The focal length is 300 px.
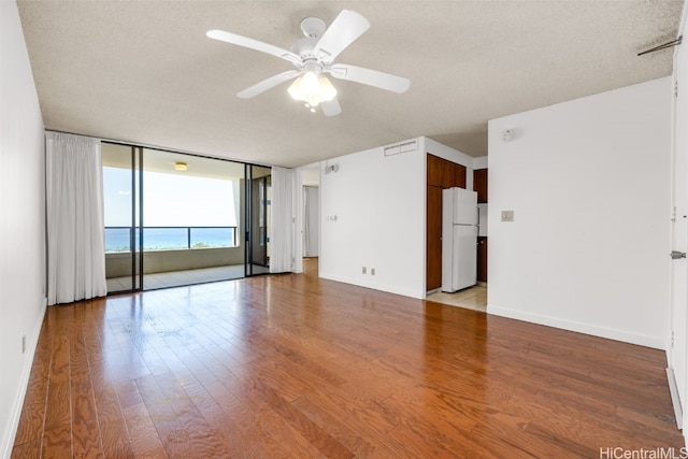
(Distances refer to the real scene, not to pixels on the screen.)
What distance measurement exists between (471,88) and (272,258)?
5.14 m

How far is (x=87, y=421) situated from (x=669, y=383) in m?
3.77

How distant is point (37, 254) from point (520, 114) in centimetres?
566

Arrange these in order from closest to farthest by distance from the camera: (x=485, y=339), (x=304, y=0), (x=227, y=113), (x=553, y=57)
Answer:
(x=304, y=0), (x=553, y=57), (x=485, y=339), (x=227, y=113)

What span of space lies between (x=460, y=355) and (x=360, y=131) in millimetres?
3133

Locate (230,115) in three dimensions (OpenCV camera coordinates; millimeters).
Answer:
(-1375, -1381, 3609)

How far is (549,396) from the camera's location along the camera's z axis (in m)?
1.97

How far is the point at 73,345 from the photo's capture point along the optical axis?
2730 millimetres

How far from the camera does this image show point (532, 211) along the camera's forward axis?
3445 mm

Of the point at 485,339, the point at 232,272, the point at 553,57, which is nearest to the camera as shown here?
the point at 553,57

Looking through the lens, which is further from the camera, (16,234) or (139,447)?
(16,234)

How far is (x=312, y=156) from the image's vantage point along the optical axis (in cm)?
587

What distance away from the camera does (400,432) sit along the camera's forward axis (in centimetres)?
161

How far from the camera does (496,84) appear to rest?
2826mm

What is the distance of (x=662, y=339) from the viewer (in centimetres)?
271

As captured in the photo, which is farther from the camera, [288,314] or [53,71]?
[288,314]

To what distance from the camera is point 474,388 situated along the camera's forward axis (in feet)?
6.73

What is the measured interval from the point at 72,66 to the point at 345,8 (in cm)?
238

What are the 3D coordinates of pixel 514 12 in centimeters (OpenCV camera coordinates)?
(107, -137, 188)

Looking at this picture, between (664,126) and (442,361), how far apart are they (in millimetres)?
2933

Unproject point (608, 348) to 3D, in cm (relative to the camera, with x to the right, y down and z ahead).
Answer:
(241, 109, 271)

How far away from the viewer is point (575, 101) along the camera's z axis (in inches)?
124

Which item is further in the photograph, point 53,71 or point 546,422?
point 53,71
